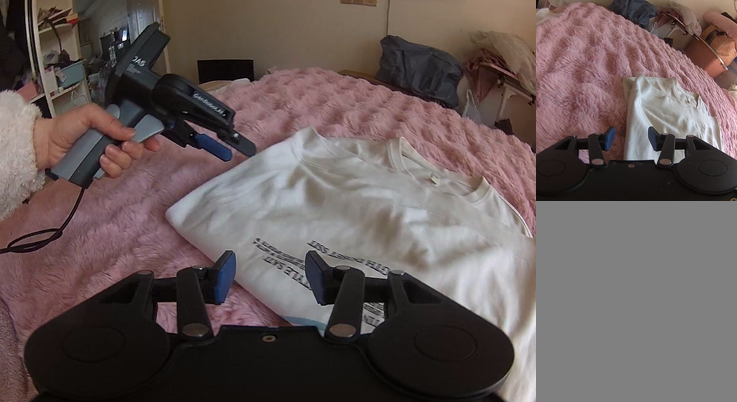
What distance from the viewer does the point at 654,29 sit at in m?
1.247

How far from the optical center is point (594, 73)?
215mm

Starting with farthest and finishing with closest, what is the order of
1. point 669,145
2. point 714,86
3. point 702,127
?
1. point 714,86
2. point 702,127
3. point 669,145

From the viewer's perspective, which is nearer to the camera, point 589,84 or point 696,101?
point 589,84

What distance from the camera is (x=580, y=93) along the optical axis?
0.177 m

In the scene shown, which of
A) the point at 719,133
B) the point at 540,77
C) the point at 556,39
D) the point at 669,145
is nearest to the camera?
the point at 669,145

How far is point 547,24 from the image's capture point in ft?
0.643

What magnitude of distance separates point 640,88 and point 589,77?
115mm

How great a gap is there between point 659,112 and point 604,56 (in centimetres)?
19.0

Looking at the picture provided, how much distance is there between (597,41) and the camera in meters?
0.274

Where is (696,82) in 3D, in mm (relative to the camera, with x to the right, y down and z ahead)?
(337, -102, 578)

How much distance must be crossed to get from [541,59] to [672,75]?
41.0 centimetres

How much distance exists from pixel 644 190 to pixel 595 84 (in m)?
0.197

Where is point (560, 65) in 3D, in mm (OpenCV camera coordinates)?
(-144, -67, 177)

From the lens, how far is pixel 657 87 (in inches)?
12.86

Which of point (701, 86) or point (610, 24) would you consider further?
point (701, 86)

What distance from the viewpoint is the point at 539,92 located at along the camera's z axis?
131mm

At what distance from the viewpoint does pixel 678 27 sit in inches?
46.21

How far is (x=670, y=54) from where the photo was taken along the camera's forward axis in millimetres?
619

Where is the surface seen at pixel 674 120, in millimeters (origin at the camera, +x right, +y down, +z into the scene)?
(99, 51, 285)

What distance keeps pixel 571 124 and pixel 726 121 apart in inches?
33.39

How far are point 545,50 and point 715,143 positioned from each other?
612 mm
